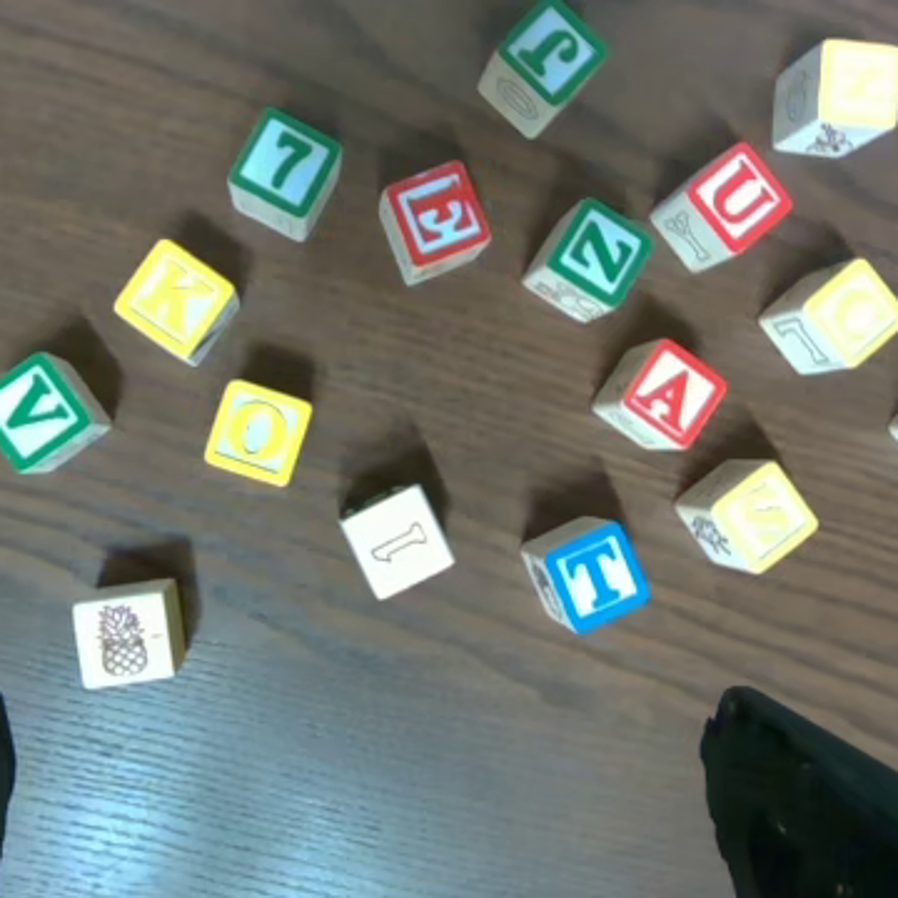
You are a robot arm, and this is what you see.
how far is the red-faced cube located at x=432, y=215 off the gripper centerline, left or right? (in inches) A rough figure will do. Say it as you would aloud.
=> one inch to the right
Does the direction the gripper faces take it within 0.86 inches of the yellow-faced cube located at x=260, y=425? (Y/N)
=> N
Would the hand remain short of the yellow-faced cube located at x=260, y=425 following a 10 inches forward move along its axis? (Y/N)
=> N
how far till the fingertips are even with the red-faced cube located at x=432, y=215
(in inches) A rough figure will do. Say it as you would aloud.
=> eight inches
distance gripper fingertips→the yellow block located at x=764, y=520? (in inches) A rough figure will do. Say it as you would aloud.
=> nine inches
